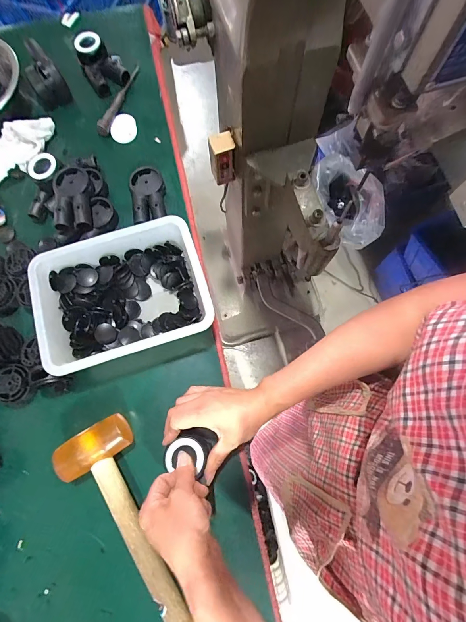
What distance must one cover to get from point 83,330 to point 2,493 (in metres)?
0.248

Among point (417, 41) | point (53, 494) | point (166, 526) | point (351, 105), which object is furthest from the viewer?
point (53, 494)

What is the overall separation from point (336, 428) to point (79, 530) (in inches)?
14.53

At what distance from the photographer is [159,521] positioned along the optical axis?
1.024 ft

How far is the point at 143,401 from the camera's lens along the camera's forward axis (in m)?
0.462

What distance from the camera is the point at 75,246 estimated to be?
1.473 ft

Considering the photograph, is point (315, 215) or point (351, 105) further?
point (315, 215)

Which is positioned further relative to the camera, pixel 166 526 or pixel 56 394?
pixel 56 394

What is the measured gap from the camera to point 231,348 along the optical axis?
4.292 ft

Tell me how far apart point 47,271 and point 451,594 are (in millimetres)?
519

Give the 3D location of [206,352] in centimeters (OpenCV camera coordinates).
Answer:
(-3.9, 6.3, 46.8)

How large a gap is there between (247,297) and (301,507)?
2.907 feet

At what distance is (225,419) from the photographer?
1.274 ft

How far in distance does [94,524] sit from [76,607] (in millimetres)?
90

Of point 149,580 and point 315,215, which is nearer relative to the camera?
point 149,580

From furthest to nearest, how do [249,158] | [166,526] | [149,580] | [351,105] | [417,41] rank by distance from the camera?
[249,158] → [149,580] → [166,526] → [351,105] → [417,41]

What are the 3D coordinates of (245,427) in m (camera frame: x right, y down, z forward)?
(0.016, 0.145, 0.389)

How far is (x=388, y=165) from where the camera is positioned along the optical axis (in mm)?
335

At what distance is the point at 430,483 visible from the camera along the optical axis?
19.3cm

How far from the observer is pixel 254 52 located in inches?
16.98

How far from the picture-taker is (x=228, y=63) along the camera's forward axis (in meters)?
0.497

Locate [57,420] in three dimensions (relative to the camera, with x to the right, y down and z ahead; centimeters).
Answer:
(-25.4, 15.9, 45.3)

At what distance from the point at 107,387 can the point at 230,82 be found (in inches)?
20.96
